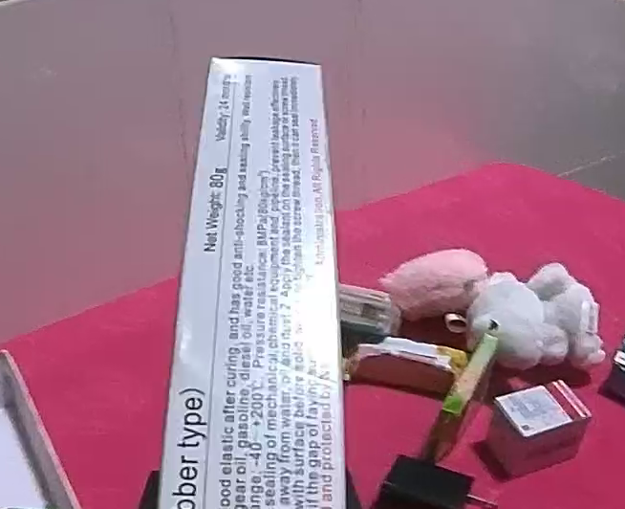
Estimate the distance from the camera to the pink plush at 436,278. No need to be exact.
Maybe 393 mm.
State how much farther from the camera the white wall panel at 63,149 is than the black charger plug at 431,498. No need to be exact.
Depth difference is 138 mm.
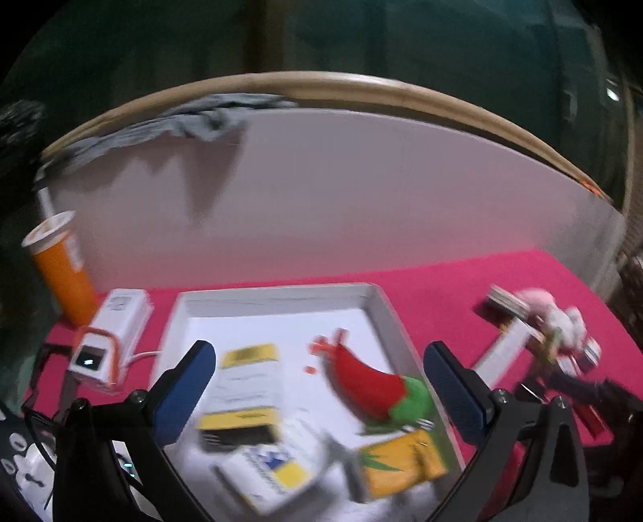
Estimate the distance from the camera to the white tray at 277,297. No need to be exact.
Maybe 305 mm.
State how much farther from the camera the red-and-green chili plush at 370,385 is than the yellow box at 402,462. No need to be exact.
Depth difference is 58 mm.
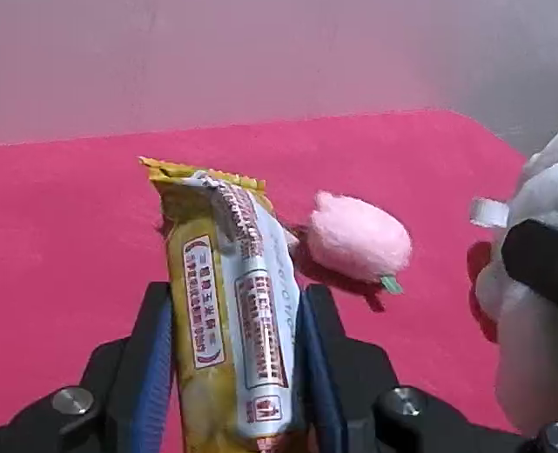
Estimate the distance from the camera to the pink tablecloth at 70,252. No need to be exact.
Maybe 324 mm.
State how much farther from the camera the spot at pixel 491,156 is than the pink plush ball at 360,243. No need to be exact.
Depth difference is 256 mm.
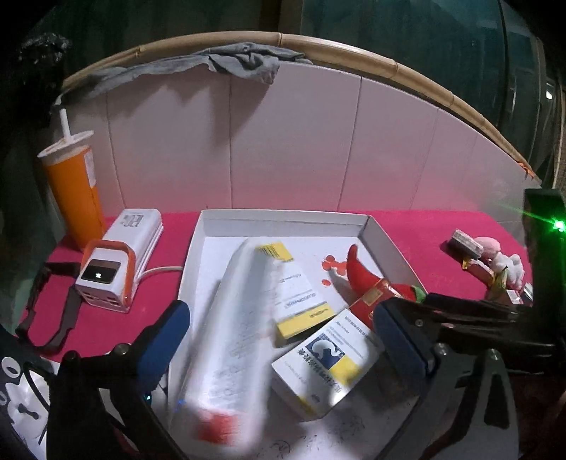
Estimate the distance from the camera to the shallow white tray at 283,217. No need to be exact.
Maybe 300 mm.
State how much farther from the camera the small block at 467,244 is than the white power bank at 138,230. No need to be exact.
Depth difference is 59 mm.
